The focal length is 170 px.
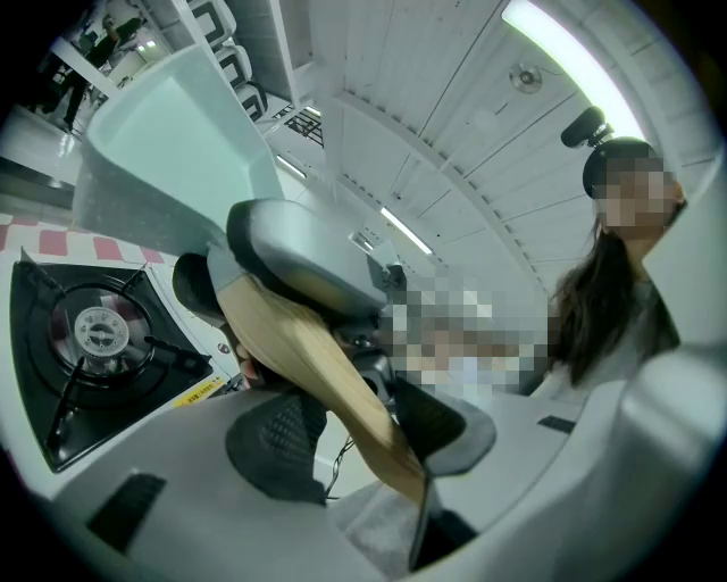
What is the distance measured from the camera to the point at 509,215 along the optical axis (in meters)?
1.53

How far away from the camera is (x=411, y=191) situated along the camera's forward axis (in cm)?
246.2

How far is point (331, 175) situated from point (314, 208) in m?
1.11

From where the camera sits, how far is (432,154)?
155.2 centimetres

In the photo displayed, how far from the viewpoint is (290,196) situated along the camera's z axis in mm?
4193

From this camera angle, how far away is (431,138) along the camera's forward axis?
4.725ft

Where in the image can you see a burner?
(98, 331)

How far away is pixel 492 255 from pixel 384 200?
7.356 feet

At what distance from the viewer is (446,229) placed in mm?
2608

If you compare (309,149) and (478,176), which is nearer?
(478,176)

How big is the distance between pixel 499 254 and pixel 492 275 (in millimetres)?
633

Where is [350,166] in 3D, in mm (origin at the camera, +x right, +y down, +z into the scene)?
(-241, -2450, 2919)

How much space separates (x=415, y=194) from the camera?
2.47m

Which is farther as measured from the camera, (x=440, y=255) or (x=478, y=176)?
(x=440, y=255)

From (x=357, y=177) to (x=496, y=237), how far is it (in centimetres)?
279.0

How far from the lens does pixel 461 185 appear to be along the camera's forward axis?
5.282 ft

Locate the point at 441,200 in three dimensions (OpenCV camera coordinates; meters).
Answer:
(1.128, -1.316, 2.182)

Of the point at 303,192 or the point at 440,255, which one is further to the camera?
the point at 303,192
